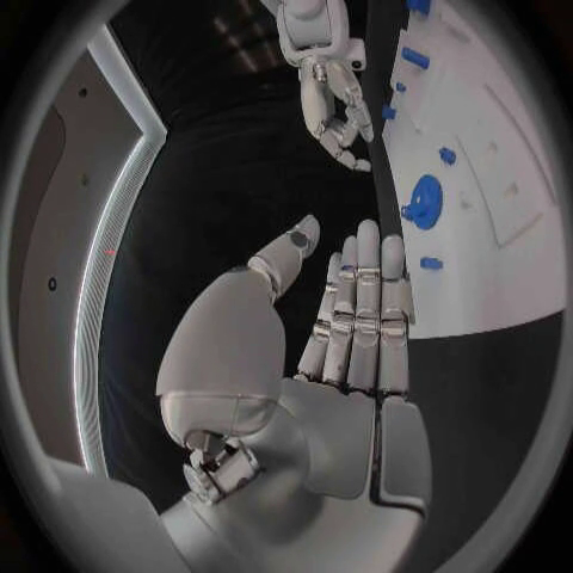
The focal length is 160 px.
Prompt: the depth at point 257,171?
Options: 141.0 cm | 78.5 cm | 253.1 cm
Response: 78.5 cm

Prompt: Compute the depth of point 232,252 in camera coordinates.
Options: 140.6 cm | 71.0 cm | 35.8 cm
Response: 71.0 cm

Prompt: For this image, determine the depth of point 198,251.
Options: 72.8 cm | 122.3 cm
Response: 72.8 cm

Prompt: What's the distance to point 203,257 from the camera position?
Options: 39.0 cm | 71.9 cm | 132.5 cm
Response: 71.9 cm

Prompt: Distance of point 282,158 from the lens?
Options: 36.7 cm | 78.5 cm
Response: 78.5 cm

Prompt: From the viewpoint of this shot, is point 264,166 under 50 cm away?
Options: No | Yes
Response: No

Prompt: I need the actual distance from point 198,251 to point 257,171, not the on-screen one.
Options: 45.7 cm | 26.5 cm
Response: 45.7 cm

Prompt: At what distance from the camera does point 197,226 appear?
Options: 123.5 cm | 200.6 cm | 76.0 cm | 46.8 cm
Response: 76.0 cm

